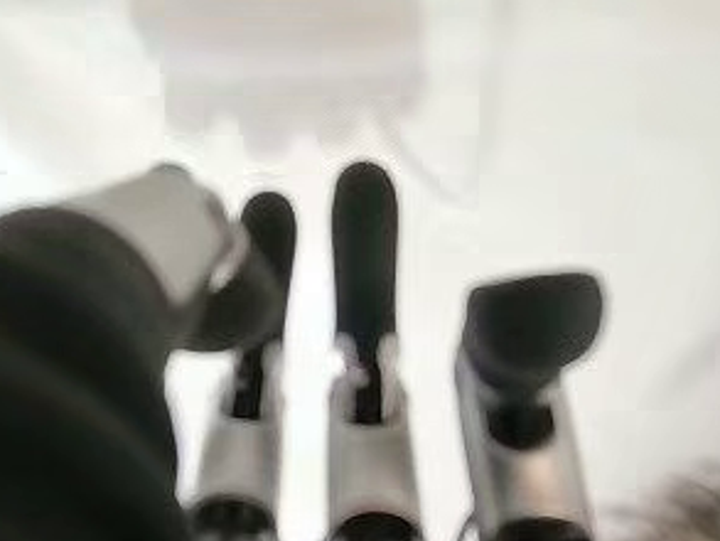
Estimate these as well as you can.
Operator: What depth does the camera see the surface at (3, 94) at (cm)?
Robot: 20.1 cm
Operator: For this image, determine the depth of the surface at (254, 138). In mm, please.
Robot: 260 mm
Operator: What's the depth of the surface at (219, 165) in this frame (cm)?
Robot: 25.7 cm
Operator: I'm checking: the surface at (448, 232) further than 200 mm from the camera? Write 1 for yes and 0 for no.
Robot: 1
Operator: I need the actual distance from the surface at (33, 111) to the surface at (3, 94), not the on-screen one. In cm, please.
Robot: 0.9 cm
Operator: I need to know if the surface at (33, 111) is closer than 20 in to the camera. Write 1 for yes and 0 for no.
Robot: 1
